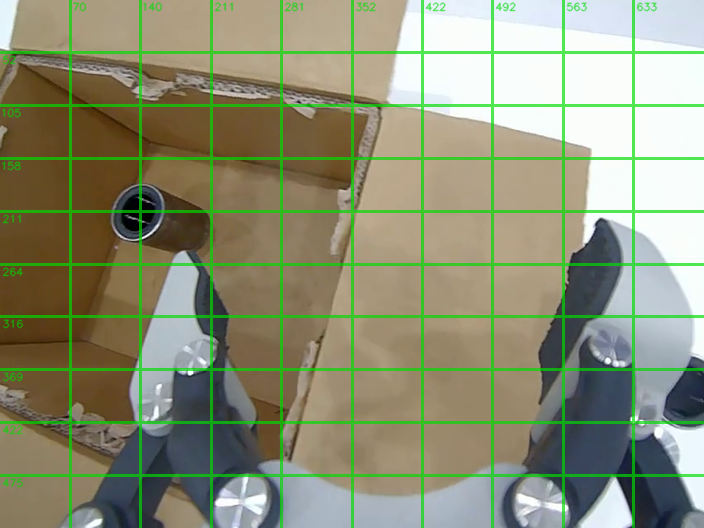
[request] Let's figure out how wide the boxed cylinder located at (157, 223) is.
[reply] 0.048 m
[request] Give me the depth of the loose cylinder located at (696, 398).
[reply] 0.265 m
